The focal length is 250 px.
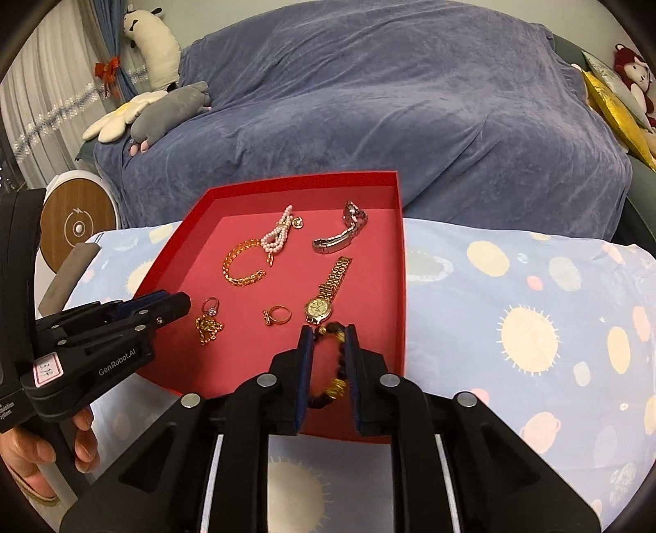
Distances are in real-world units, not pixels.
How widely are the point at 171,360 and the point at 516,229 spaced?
815 millimetres

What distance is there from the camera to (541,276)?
0.621 ft

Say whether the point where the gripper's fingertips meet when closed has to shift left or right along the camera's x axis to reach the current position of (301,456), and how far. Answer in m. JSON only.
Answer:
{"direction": "left", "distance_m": 0.019}

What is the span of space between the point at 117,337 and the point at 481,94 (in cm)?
99.3

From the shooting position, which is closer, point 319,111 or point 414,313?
point 414,313

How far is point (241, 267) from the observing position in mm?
259

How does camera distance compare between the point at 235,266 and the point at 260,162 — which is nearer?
the point at 235,266

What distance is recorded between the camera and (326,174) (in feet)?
0.854

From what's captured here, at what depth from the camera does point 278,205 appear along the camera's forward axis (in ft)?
0.989

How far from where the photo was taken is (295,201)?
29.2 centimetres

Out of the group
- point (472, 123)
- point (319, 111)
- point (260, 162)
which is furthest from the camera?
point (260, 162)

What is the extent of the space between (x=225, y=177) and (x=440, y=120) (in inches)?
26.05

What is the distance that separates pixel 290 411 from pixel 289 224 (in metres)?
0.231

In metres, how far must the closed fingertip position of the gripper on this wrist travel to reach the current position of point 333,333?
0.065

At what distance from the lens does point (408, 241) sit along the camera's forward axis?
0.806 feet

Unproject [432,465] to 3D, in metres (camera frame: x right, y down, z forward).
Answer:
(0.024, 0.046, 0.041)

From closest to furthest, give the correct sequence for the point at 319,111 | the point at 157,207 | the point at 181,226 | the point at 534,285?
1. the point at 534,285
2. the point at 181,226
3. the point at 319,111
4. the point at 157,207

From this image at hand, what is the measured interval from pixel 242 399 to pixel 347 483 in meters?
0.119

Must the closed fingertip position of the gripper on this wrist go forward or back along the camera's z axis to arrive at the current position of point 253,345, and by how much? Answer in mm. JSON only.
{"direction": "forward", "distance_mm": 69}

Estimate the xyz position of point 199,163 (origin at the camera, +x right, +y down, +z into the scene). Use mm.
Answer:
(-433, -343, 717)

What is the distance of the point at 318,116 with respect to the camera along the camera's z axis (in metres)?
0.599

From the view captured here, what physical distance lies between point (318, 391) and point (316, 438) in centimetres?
3.5

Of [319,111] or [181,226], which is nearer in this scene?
[181,226]

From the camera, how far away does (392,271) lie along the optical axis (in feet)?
0.727

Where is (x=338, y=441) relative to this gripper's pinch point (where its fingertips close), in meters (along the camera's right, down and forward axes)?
(0.006, 0.080, 0.009)

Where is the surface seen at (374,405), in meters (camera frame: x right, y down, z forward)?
(0.015, 0.044, 0.070)

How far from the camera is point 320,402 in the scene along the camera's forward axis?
0.517 feet
